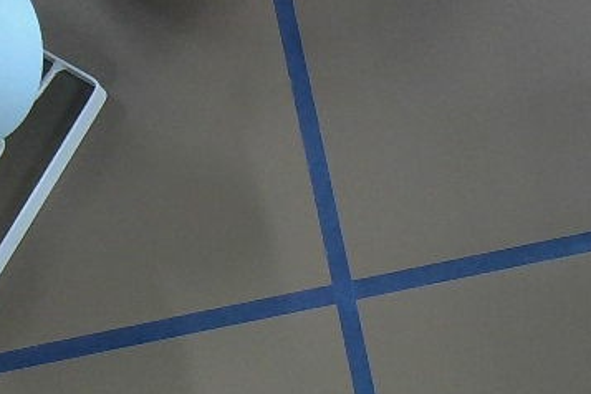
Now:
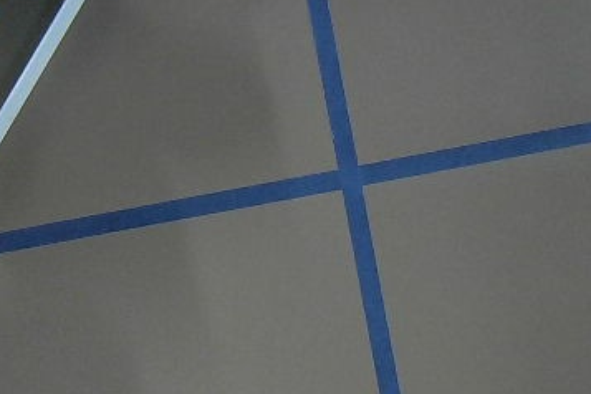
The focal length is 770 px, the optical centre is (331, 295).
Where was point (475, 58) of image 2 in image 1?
[462, 176]
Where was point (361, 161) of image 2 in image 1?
[354, 276]
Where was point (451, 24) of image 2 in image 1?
[437, 144]
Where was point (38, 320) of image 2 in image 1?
out of view
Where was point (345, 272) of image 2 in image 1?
[340, 384]
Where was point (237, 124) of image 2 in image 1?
[234, 243]
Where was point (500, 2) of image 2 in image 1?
[484, 123]
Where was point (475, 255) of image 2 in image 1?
[468, 366]
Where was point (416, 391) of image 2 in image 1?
out of view
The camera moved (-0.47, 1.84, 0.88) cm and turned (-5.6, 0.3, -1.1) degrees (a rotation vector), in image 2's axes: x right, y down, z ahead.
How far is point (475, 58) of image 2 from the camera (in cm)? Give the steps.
Match in image 1: (462, 176)
Lens distortion: small
With the camera's turn undone = (462, 176) rotated by (5.6, -0.3, 1.1) degrees = (463, 100)
Shift in y = 100 - 58 = 42 px
Pixels from centre = 100 - 295 = -195 px
Depth = (focal length * move down - pixels from centre * move ahead) / shift = (770 * 1.84 - (-195) * 0.88) / 42 = (1416.8 - (-171.6)) / 42 = 1588.4 / 42 = 37.8 cm
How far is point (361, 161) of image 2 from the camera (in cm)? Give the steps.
Match in image 1: (354, 276)
Lens distortion: small
With the camera's turn undone = (354, 276) rotated by (5.6, -0.3, 1.1) degrees = (351, 201)
Shift in y = 201 - 161 = 40 px
Pixels from centre = 201 - 295 = -94 px
Depth = (focal length * move down - pixels from centre * move ahead) / shift = (770 * 1.84 - (-94) * 0.88) / 40 = (1416.8 - (-82.72)) / 40 = 1499.52 / 40 = 37.5 cm
